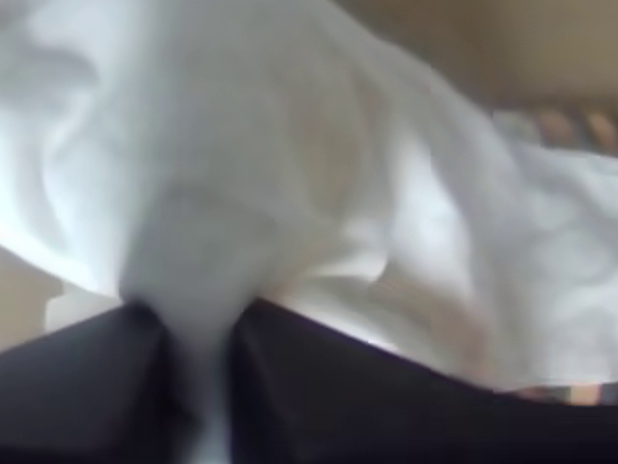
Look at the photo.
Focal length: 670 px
<question>Where along the depth axis is point column 558, row 160, counting from the camera in centimeters? Leave out the unit.</question>
<answer>27.5</answer>
<question>Point column 453, row 14 — depth in centimeters? Leave out the unit.</question>
<answer>28.5</answer>
<question>Depth reading at point column 427, row 26 in centimeters? Leave out the unit.</question>
<answer>28.0</answer>
<question>Say the depth of point column 552, row 322. Report lengths in centimeters. Leave out the unit.</question>
<answer>25.8</answer>
<question>Q: distance between point column 558, row 160 and point column 453, row 14 in centimeters? Leave out the unit.</question>
<answer>7.9</answer>
<question>I need to know: is point column 552, row 307 over 45 centimeters from the camera? (yes/no)</question>
<answer>no</answer>
<question>Tell me how far into the scene point column 468, row 41 sits, measured from the camera. Report lengths in centimeters. Leave out the unit.</question>
<answer>28.5</answer>
<question>Depth estimate for point column 593, row 309, please. Report lengths in centimeters. Leave out the unit.</question>
<answer>26.4</answer>
